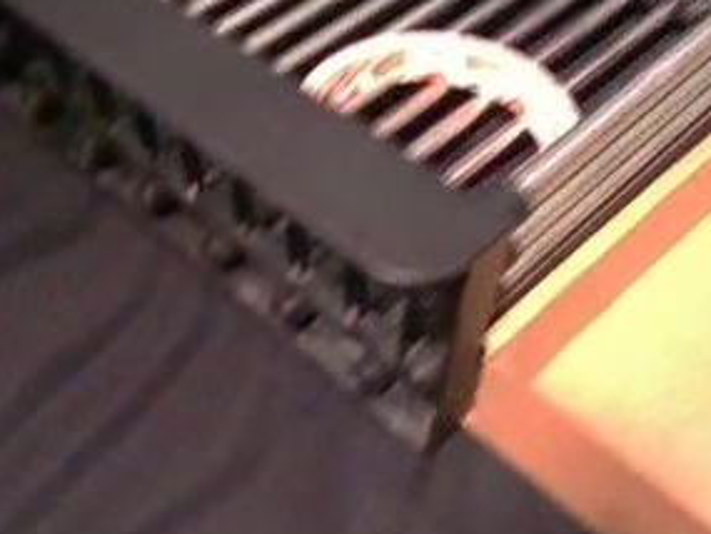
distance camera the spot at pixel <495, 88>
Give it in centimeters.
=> 34.7cm
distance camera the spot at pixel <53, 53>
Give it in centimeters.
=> 34.1cm
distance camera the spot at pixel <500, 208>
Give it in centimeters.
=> 22.1cm
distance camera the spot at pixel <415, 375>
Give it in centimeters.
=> 25.4cm
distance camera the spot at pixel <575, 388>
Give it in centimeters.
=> 28.8cm
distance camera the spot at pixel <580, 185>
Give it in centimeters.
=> 25.6cm
